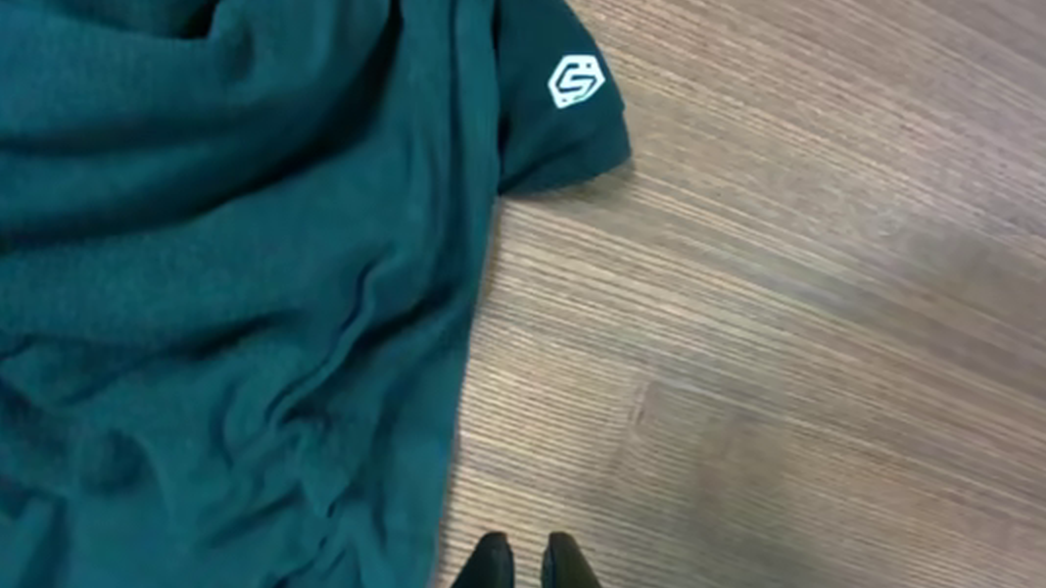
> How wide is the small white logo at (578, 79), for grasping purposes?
1.8 cm
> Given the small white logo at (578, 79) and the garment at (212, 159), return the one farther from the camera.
The small white logo
